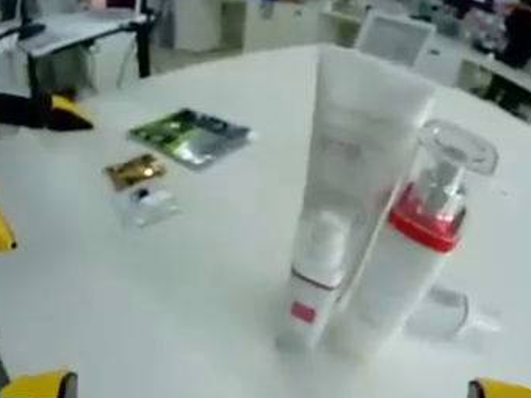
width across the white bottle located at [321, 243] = 1.0 inches.
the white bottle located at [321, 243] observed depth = 6.2 inches.
